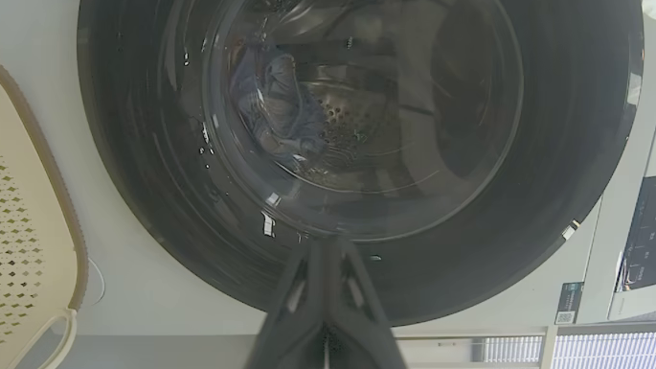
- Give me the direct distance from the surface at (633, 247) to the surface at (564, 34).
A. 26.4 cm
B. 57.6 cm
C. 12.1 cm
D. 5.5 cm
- A. 26.4 cm
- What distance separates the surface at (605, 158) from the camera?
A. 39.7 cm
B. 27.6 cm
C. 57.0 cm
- A. 39.7 cm
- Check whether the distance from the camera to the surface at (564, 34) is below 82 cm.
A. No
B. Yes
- B. Yes
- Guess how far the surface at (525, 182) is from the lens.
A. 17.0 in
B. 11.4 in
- A. 17.0 in
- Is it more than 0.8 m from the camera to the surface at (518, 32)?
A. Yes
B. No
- B. No
